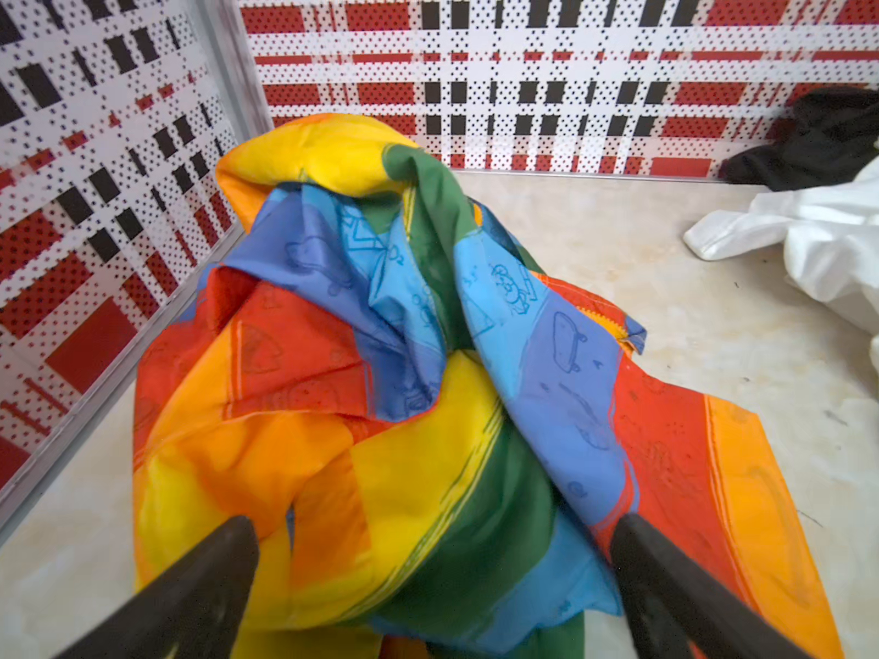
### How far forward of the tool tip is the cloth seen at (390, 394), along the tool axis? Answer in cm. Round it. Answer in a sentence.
The axial distance from the jaws to the cloth seen at (390, 394) is 7 cm.

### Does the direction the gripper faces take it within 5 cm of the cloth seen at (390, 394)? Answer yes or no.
Yes

